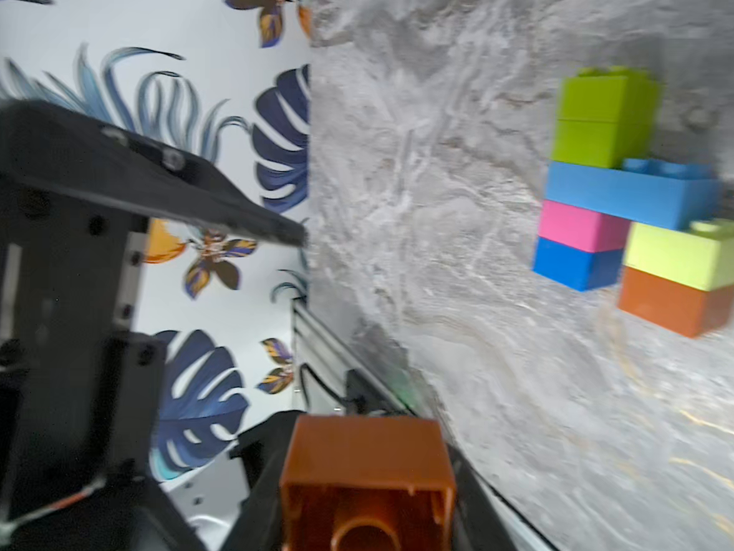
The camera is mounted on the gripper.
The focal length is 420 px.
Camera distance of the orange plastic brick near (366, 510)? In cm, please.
Somewhere near 7.8 cm.
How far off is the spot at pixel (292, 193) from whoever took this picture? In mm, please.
I'd say 639 mm.
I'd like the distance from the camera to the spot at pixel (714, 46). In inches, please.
The spot at pixel (714, 46) sits about 6.7 in away.
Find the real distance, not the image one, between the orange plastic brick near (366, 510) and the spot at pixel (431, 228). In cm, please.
Straight line: 28.4 cm.
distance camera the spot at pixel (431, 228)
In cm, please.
Approximately 34.6 cm.
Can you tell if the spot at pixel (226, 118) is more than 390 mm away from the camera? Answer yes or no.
yes
